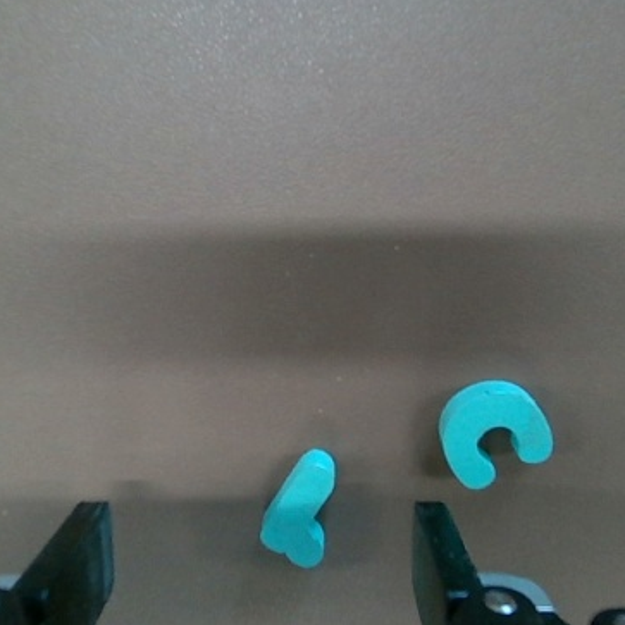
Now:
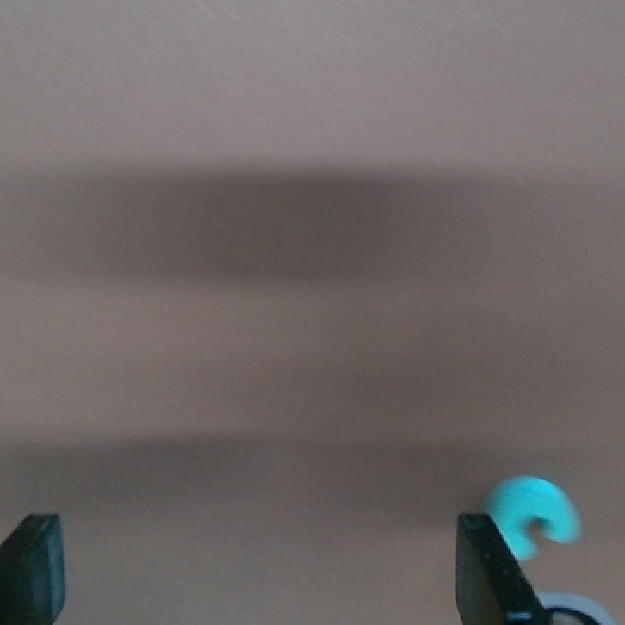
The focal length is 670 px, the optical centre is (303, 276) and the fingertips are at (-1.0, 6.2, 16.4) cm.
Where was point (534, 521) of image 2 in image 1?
[497, 435]
